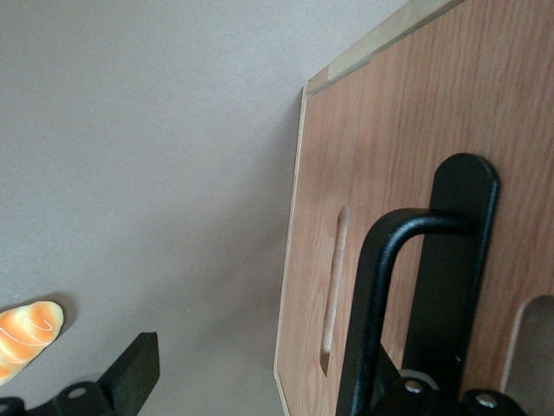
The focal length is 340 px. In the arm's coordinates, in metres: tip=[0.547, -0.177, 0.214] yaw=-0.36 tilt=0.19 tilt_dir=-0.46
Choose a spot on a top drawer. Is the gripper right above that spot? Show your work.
Top drawer: at (389, 165)
Going straight down, the gripper lands at: (231, 228)
Gap right in the picture ≈ 0.071 m
Gap up in the picture ≈ 0.073 m
Picture right, in the arm's axes = (cos(yaw), sin(yaw)) = (cos(-0.36), sin(-0.36)) = (0.936, -0.352)
Picture up, in the arm's axes = (-sin(yaw), cos(yaw)) = (0.352, 0.936)
Move = gap right × picture right + gap up × picture up = 0.071 × (0.936, -0.352) + 0.073 × (0.352, 0.936) = (0.092, 0.043) m
Goal = tip + move = (0.547, -0.177) + (0.092, 0.043) = (0.639, -0.134) m
Length of the move = √(0.092² + 0.043²) = 0.102 m
Lined up (within 0.02 m)? 0.102 ≥ 0.02, so no
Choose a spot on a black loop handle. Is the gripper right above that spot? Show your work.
Black loop handle: at (378, 295)
Going straight down, the gripper lands at: (231, 228)
Gap right in the picture ≈ 0.035 m
Gap up in the picture ≈ 0.034 m (measured in the arm's xy plane; from this camera angle, the point appears below the landing spot)
Picture right, in the arm's axes = (cos(yaw), sin(yaw)) = (cos(-0.36), sin(-0.36)) = (0.936, -0.352)
Picture up, in the arm's axes = (-sin(yaw), cos(yaw)) = (0.352, 0.936)
Move = gap right × picture right + gap up × picture up = 0.035 × (0.936, -0.352) + 0.034 × (0.352, 0.936) = (0.045, 0.020) m
Goal = tip + move = (0.547, -0.177) + (0.045, 0.020) = (0.592, -0.157) m
Length of the move = √(0.045² + 0.020²) = 0.049 m
Lined up (within 0.02 m)? 0.049 ≥ 0.02, so no
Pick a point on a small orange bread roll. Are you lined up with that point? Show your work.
Small orange bread roll: at (26, 333)
Going straight down, the gripper lands at: (231, 228)
Gap right in the picture ≈ -0.195 m
Gap up in the picture ≈ -0.083 m
Picture right, in the arm's axes = (cos(yaw), sin(yaw)) = (cos(-0.36), sin(-0.36)) = (0.936, -0.352)
Picture up, in the arm's axes = (-sin(yaw), cos(yaw)) = (0.352, 0.936)
Move = gap right × picture right + gap up × picture up = -0.195 × (0.936, -0.352) + (-0.083) × (0.352, 0.936) = (-0.212, -0.009) m
Goal = tip + move = (0.547, -0.177) + (-0.212, -0.009) = (0.335, -0.186) m
Length of the move = √((-0.212)² + (-0.009)²) = 0.212 m
Lined up (within 0.02 m)? 0.212 ≥ 0.02, so no
